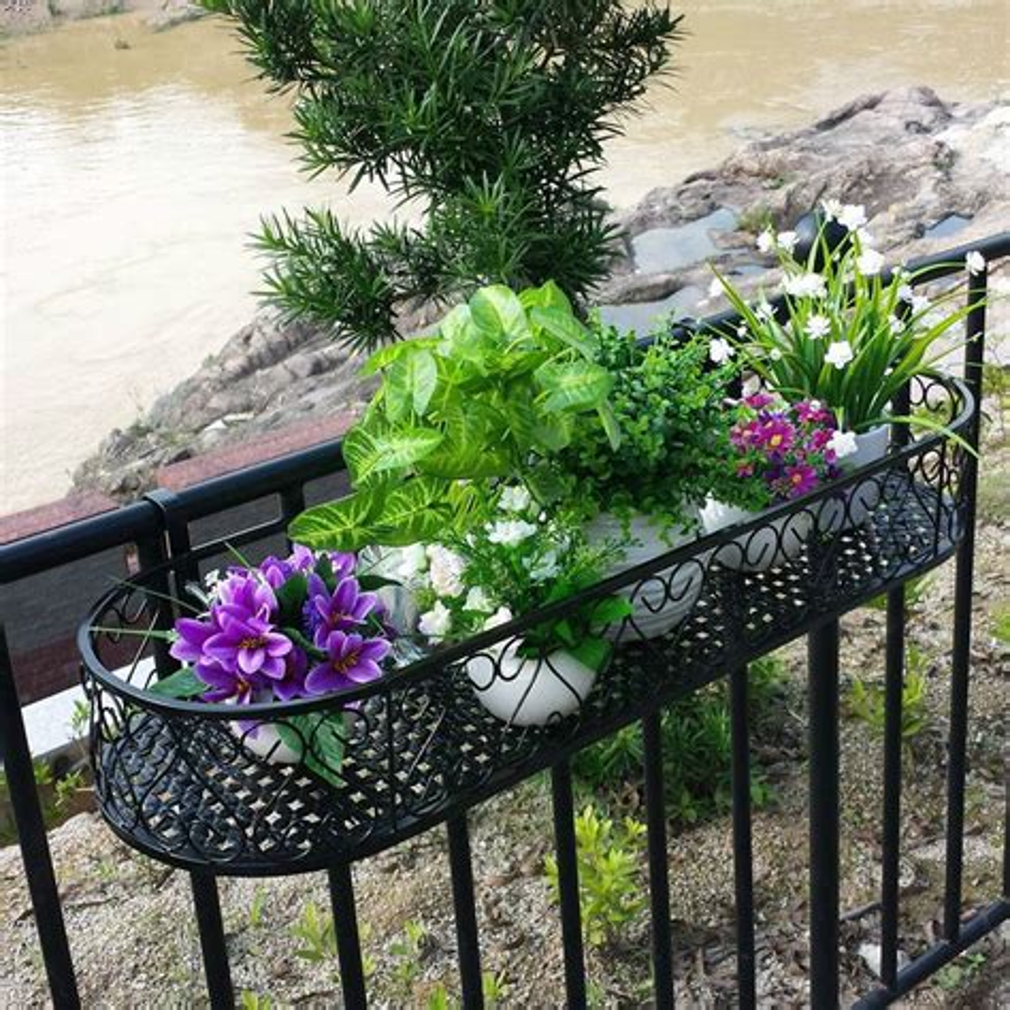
How far does the camera sit from the purple flowering plant at (282, 636) (cm)? -> 167
What's the z-distance of the railing post at (964, 623) from the camera (cm)? -> 259
check: width of the purple flowering plant at (282, 636) < 34 centimetres? -> Yes
Sanity check: how long is the white ceramic pot at (529, 685) really (cm)? -> 10
Edge to edge, how wide is the purple flower at (248, 646) (cm)? -> 6
